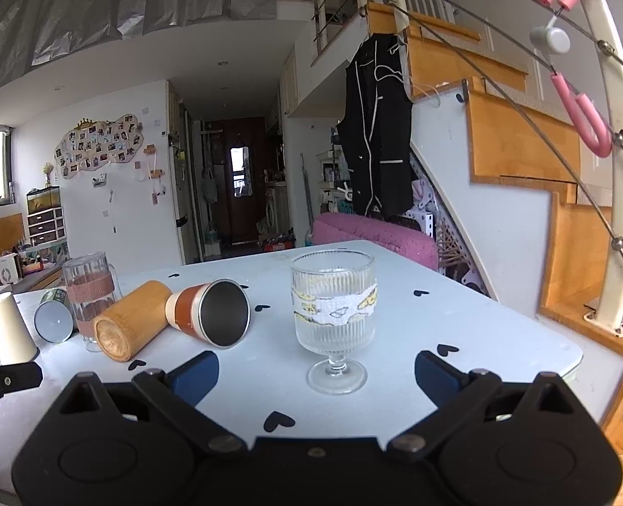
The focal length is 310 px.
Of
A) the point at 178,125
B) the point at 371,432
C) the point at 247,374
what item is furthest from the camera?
the point at 178,125

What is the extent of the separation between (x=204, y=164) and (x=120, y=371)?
425.7 centimetres

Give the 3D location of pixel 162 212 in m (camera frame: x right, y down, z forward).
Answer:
(-1.248, -0.358, 2.406)

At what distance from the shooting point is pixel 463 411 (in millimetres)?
61

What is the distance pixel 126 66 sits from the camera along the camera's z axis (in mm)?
1658

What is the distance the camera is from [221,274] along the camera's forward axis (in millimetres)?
657

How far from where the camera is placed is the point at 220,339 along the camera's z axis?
350 millimetres

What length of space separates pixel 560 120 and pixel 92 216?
121.08 inches

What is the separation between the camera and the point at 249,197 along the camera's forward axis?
4475mm

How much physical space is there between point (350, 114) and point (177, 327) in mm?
1038

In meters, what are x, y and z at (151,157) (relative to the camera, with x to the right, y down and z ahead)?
(-1.330, -0.816, 2.293)

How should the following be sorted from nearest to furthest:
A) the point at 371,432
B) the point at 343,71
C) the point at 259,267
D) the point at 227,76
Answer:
the point at 371,432 < the point at 259,267 < the point at 343,71 < the point at 227,76

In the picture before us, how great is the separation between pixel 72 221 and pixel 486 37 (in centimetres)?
318.9

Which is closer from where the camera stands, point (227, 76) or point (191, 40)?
point (191, 40)

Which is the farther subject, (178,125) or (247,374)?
(178,125)

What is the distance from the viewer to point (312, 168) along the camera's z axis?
2.534 m

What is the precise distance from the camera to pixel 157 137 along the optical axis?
7.454 ft

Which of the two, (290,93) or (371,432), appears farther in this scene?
(290,93)

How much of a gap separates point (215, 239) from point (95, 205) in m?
1.952

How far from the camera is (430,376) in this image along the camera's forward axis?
0.107 metres

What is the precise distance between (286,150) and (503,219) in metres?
2.265

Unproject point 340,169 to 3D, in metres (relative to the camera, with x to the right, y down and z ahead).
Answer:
(0.162, -0.485, 1.756)

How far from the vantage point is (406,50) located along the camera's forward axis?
76.5 centimetres
